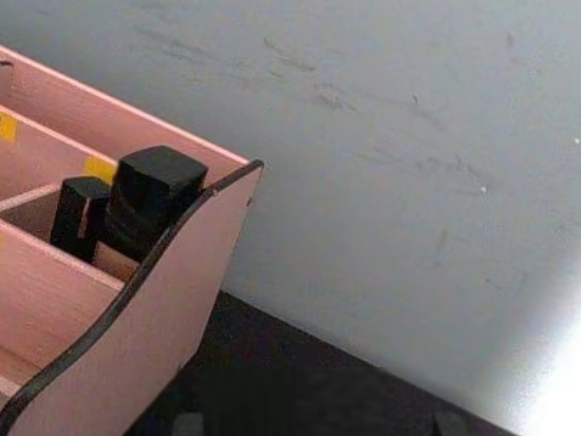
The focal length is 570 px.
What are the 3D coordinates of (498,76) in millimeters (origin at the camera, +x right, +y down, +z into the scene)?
(130, -88, 358)

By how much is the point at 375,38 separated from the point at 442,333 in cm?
21.6

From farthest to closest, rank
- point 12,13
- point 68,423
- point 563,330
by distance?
1. point 12,13
2. point 563,330
3. point 68,423

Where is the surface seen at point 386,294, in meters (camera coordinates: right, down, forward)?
(0.072, 0.058, 0.422)

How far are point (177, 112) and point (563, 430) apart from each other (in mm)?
376

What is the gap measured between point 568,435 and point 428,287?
0.515 ft

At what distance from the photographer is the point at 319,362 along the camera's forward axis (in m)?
0.41

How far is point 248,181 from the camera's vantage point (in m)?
0.30

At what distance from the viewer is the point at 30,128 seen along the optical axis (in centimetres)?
28.6

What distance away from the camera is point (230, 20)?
1.295ft

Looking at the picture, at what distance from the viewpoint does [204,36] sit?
403 mm

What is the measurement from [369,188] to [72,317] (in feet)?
0.76

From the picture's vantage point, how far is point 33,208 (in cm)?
27.7

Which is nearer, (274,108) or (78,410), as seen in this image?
(78,410)

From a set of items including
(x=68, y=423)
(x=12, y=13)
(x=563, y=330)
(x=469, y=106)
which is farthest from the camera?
(x=12, y=13)

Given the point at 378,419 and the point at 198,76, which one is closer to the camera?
the point at 378,419

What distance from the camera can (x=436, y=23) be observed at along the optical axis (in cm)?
35.9

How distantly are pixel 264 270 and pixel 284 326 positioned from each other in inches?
1.86

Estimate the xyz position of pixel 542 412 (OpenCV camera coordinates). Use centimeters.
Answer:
(19.0, 14.6, 41.4)

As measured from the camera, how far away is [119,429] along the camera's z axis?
0.28 metres

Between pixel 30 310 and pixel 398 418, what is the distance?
25.2cm

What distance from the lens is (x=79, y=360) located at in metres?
0.20

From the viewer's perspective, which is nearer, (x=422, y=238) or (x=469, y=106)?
(x=469, y=106)
